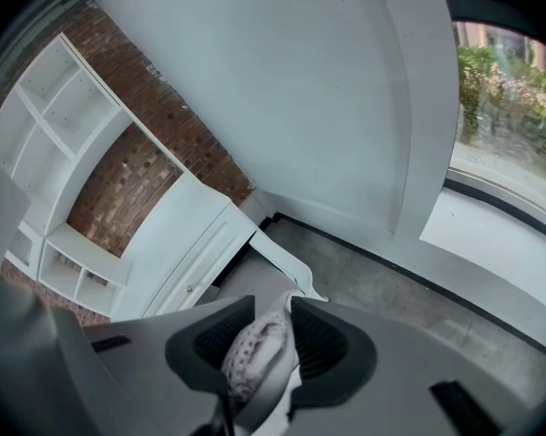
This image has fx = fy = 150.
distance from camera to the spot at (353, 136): 0.317 metres
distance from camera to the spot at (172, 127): 0.712 metres
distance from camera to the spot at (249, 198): 1.196 metres
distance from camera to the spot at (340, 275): 0.780 metres
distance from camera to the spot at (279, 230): 1.235 metres
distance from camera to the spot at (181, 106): 0.691 metres
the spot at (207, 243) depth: 0.411 metres
